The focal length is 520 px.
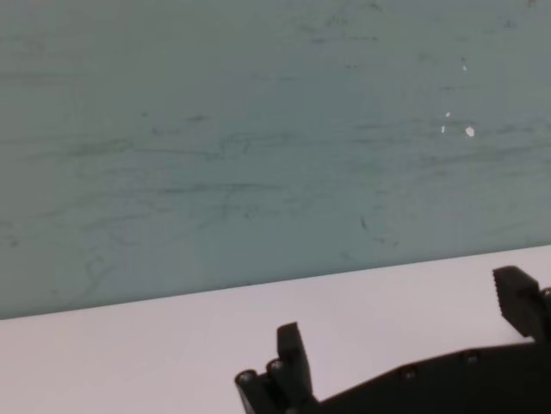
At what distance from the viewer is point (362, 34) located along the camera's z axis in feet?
1.488

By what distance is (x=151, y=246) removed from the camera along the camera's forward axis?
0.481 m

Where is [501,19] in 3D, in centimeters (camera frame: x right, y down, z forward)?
(19.5, -17.5, 46.5)

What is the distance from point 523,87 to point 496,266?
0.553 feet

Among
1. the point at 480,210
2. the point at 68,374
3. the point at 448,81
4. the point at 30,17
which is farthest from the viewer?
the point at 480,210

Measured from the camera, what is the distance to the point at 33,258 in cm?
47.0

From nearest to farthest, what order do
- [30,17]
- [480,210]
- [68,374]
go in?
[68,374] → [30,17] → [480,210]

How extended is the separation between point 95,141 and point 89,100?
34 millimetres

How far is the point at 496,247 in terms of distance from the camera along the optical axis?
0.528 m

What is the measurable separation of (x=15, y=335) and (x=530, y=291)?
41.5cm

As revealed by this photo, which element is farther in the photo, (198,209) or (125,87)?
(198,209)

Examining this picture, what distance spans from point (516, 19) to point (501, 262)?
8.77 inches

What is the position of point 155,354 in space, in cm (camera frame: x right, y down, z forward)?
(-9.5, 10.4, 39.2)

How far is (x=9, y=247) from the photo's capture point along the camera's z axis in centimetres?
46.5

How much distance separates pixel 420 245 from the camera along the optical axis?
516mm

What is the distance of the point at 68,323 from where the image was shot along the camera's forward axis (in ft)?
1.500

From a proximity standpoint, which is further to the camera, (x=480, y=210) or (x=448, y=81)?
(x=480, y=210)

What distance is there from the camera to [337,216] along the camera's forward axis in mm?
497

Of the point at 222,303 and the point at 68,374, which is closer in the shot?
the point at 68,374

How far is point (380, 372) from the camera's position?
0.346 m

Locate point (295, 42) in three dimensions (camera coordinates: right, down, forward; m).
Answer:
(0.012, -0.150, 0.448)

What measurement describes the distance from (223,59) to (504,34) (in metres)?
0.253

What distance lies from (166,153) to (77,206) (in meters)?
0.091
